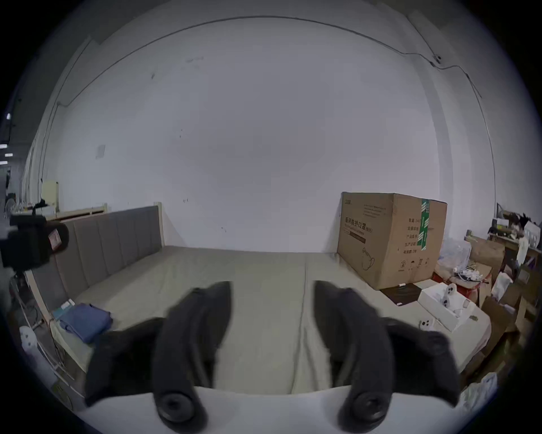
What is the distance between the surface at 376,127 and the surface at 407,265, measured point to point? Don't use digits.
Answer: one hundred seventeen centimetres
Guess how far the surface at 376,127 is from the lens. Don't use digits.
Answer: one hundred eight centimetres
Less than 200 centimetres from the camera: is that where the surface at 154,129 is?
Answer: yes
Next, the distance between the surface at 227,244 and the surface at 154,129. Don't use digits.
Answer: one hundred twenty-seven centimetres
